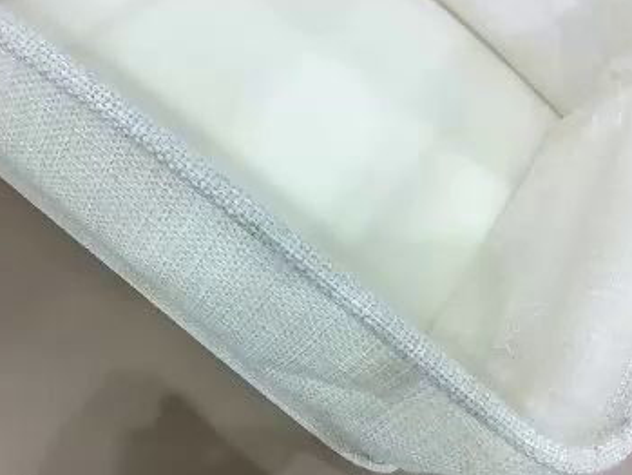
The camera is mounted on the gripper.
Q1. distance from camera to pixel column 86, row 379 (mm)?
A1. 216

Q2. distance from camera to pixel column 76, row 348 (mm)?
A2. 218

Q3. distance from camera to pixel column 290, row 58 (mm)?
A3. 272

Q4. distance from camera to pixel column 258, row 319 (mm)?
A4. 164

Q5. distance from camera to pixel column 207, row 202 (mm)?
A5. 129

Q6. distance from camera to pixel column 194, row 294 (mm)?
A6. 178

